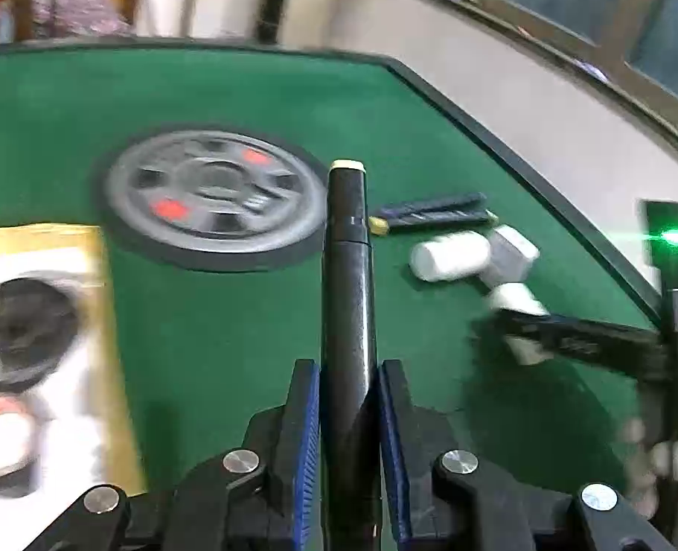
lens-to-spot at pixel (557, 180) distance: 121.3 centimetres
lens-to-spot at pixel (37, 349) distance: 20.7 centimetres
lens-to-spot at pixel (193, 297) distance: 29.2 centimetres
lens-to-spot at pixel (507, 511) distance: 6.3 centimetres
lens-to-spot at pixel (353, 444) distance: 10.3 centimetres
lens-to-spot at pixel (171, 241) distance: 32.2 centimetres
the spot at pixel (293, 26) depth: 181.3 centimetres
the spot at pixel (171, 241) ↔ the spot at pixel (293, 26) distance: 184.3 centimetres
